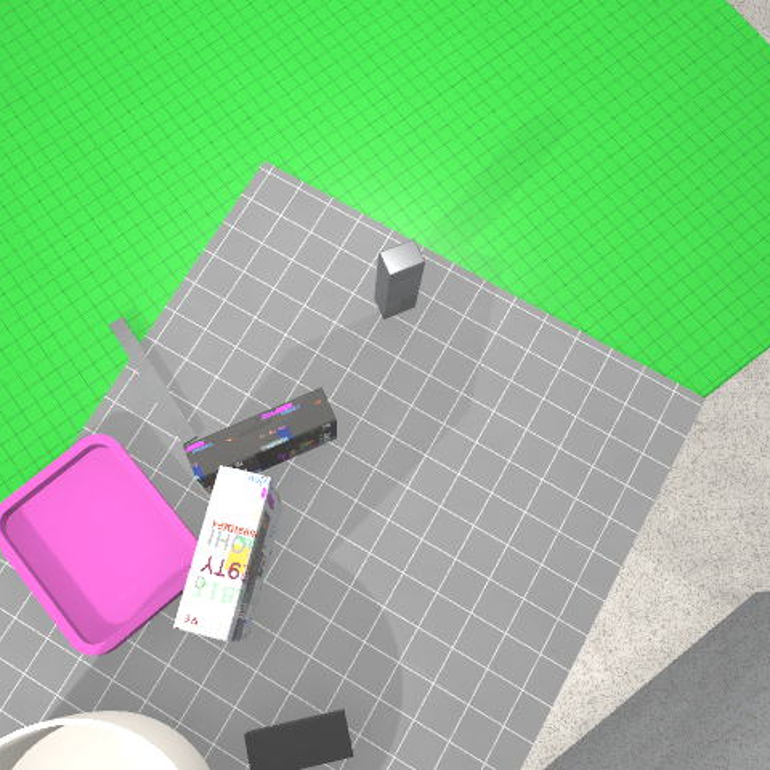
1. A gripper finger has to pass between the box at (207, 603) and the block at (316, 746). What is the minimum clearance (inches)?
2.3 in
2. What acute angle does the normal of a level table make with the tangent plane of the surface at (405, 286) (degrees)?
0 deg
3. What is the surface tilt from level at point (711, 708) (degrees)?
90 deg
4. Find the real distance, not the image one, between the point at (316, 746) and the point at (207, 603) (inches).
5.8 in
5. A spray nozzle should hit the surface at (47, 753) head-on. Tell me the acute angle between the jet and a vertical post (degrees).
0 deg
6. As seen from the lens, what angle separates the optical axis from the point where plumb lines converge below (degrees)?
15 deg
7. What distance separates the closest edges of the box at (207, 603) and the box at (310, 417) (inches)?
0.4 in
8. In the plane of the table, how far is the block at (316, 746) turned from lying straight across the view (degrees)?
13 deg
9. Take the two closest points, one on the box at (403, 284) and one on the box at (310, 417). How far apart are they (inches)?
3.3 in
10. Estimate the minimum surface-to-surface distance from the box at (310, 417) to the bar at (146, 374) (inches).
0.7 in
